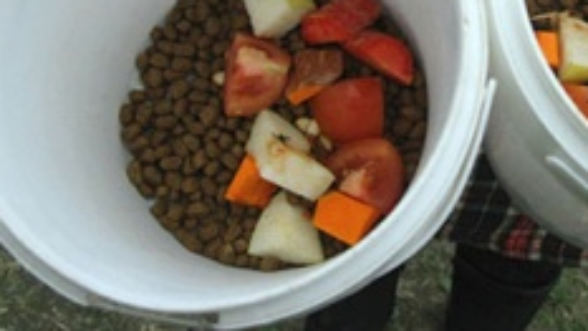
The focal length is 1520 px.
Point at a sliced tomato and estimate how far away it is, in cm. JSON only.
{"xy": [253, 74], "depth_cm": 86.1}
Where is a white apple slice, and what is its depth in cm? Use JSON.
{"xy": [286, 157], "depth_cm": 83.6}
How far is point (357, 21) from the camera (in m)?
0.881
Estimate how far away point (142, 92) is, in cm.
89.5
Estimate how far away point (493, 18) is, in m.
0.751
